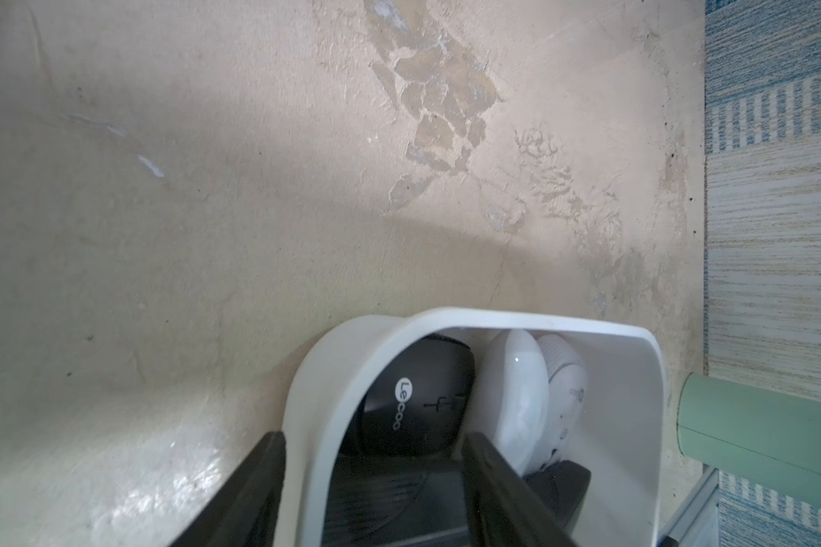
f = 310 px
Which way to the glossy white mouse at <510, 388> from the tool tip, left or right?
=> right
By how much should the gripper move forward to bring its tips level with the glossy white mouse at <510, 388>? Use centimetres.
=> around 5.3 centimetres
